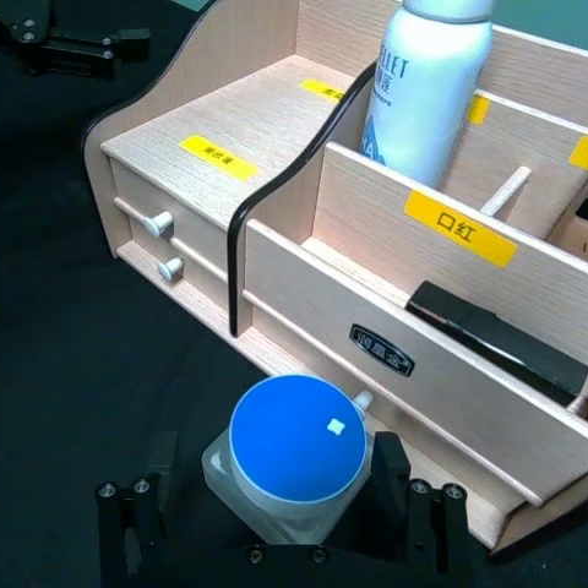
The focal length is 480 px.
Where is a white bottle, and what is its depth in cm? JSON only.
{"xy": [435, 48], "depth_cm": 18.6}
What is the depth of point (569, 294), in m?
0.189
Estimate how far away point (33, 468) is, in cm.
23.3
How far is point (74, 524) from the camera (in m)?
0.216
